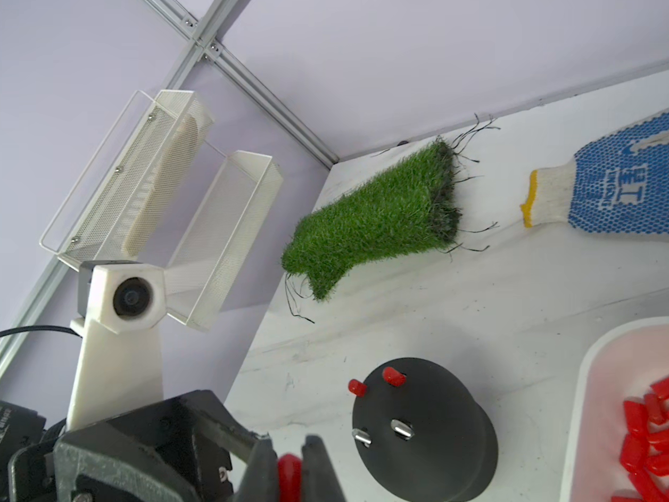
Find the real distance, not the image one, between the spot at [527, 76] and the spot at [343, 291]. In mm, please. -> About 395 mm.
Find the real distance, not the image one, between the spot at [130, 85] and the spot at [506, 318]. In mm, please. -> About 711 mm.
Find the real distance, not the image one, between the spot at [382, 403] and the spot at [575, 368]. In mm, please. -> About 179 mm.
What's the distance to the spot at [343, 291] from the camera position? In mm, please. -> The spot at [343, 291] sits about 629 mm away.
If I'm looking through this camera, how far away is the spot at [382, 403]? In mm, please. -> Somewhere near 330 mm.
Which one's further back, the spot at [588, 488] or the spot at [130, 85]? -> The more distant is the spot at [130, 85].
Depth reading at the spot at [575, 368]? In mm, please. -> The camera is 358 mm from the spot at [575, 368].
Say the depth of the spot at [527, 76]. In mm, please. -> 541 mm.
